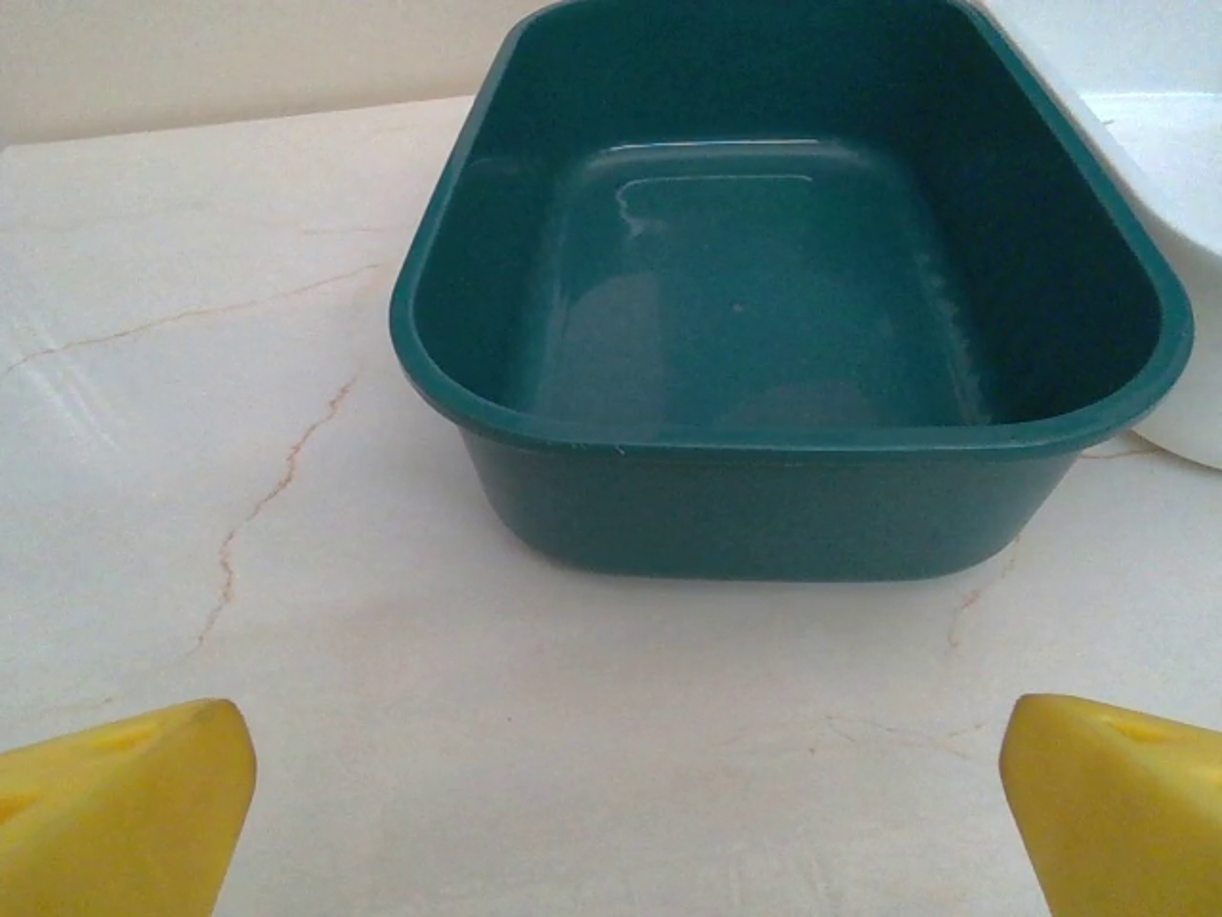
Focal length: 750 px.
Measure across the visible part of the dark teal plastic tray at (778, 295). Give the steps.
Actual span ≈ 16.1 cm
Edges: (396, 289), (1180, 289)
Apparent span = 1180 - 396 = 784 px
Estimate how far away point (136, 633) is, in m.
0.186
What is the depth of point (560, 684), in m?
0.170
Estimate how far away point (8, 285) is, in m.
0.297
